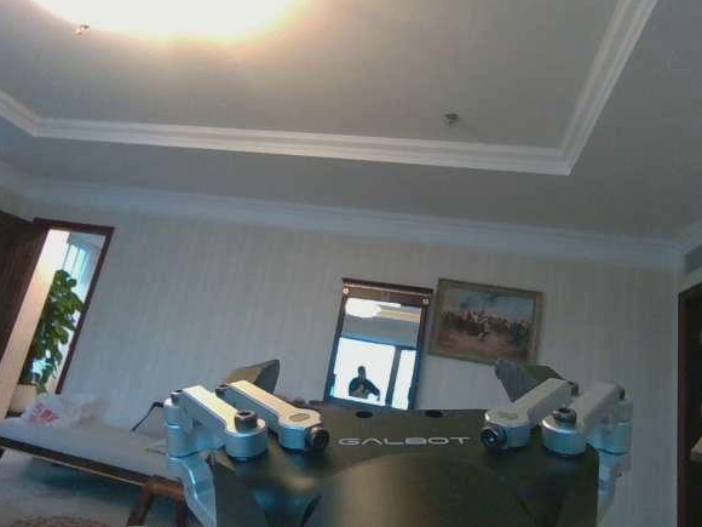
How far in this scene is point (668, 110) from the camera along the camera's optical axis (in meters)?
2.150

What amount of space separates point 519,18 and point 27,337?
526.3 centimetres

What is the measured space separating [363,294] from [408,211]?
77.8 centimetres

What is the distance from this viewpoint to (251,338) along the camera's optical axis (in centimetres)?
401.9

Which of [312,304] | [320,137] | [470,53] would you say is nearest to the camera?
[470,53]

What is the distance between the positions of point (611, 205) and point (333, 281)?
7.083 ft

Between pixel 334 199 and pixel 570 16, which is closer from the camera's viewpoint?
pixel 570 16

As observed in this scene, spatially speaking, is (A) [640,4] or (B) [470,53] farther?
(B) [470,53]

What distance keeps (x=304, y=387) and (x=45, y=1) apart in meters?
2.915

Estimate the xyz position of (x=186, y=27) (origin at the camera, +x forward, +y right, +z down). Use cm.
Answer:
(240.9, -82.9, -119.6)

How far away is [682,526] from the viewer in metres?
2.986

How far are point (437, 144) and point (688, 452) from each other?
2.575 metres

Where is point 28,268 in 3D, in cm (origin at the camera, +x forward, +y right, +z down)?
(469.4, -314.0, 4.6)

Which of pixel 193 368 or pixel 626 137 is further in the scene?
pixel 193 368

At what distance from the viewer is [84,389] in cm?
418.6

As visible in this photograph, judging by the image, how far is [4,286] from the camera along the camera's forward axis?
4597 millimetres

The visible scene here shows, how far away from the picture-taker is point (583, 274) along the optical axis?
11.882ft

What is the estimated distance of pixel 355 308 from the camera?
12.716 feet

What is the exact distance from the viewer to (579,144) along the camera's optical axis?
8.535ft

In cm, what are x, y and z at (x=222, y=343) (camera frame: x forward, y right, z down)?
(406.2, -108.8, 67.3)

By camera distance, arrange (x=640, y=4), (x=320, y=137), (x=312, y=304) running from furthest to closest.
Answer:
(x=312, y=304)
(x=320, y=137)
(x=640, y=4)

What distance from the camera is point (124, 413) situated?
13.284 feet

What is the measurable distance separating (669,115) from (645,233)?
60.03 inches
